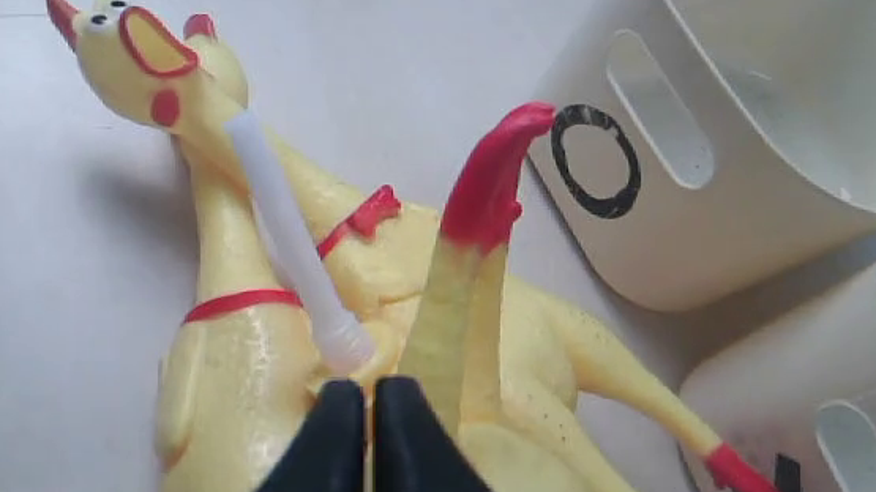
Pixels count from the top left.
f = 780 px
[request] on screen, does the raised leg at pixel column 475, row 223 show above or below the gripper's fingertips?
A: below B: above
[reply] B
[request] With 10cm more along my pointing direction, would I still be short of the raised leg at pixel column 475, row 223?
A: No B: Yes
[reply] A
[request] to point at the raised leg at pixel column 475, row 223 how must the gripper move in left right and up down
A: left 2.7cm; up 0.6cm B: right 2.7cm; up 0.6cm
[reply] B
